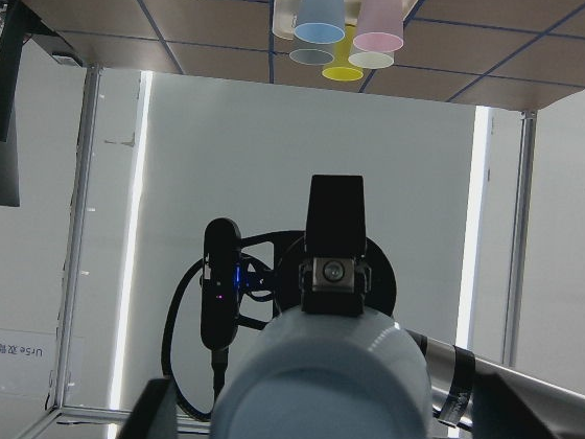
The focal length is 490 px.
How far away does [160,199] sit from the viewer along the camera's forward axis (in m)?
2.381

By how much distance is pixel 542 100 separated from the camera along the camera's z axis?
123.4cm

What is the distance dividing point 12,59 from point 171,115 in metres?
1.386

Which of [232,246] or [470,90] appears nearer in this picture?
[232,246]

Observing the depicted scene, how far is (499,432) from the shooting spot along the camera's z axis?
0.127 metres

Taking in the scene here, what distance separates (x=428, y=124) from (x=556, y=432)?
82.45 inches

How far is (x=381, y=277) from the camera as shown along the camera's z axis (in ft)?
0.994

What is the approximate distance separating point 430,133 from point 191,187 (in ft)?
3.991

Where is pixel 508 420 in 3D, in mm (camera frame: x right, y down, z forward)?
(53, 50, 121)

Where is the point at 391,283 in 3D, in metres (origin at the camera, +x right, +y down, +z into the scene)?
(0.061, 0.040, 0.303)

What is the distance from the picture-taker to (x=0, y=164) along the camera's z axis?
44.43 inches

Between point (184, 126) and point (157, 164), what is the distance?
0.229 m

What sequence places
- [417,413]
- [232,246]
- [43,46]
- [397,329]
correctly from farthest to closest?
[43,46]
[232,246]
[397,329]
[417,413]

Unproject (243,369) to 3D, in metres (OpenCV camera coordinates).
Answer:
(-0.017, 0.052, 0.169)

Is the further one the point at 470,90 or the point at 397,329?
the point at 470,90

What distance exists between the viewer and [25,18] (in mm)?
1007

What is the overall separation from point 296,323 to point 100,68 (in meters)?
1.275

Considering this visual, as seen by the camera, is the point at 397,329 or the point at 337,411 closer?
the point at 337,411

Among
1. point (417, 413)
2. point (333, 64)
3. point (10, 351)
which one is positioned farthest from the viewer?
point (10, 351)

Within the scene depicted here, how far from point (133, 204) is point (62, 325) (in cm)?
119.2

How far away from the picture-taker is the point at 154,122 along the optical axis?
2379 mm

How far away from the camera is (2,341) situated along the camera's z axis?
234.6 centimetres

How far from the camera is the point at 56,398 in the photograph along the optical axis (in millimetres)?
1265
